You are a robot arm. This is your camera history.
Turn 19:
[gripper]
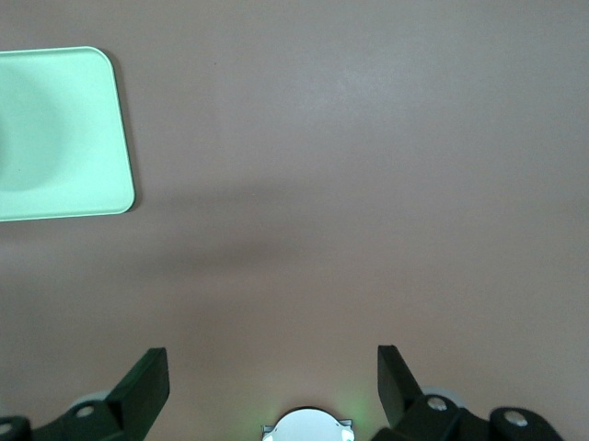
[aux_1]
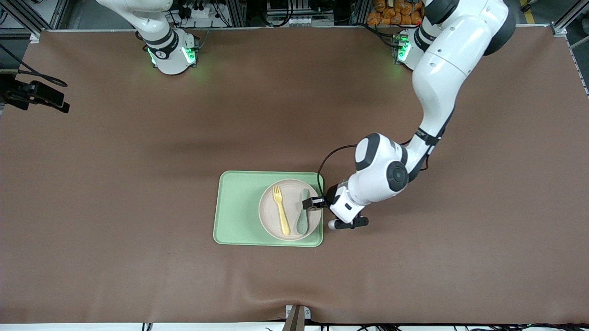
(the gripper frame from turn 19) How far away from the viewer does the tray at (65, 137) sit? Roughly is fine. about 23 inches
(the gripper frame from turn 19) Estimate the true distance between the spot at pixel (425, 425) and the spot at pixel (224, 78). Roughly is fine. about 22 inches
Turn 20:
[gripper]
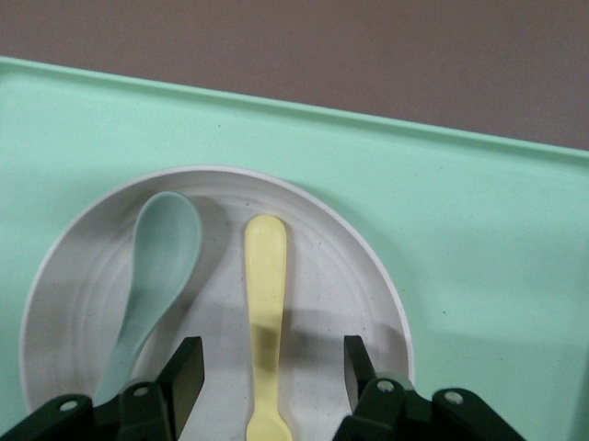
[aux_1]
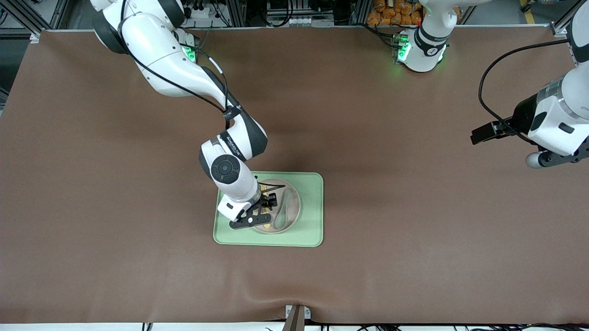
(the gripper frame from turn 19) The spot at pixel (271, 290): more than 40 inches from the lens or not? no
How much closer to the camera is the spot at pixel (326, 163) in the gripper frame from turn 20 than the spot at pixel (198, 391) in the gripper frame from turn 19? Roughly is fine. 20 inches
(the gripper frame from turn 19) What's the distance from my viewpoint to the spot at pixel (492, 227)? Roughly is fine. about 25 inches
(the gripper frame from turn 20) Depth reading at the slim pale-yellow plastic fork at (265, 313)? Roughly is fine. about 7 inches
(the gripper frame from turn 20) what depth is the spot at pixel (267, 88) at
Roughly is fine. about 8 inches
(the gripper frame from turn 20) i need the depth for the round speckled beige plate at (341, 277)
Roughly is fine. about 8 inches
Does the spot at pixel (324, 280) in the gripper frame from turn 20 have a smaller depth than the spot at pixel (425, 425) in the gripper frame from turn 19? no
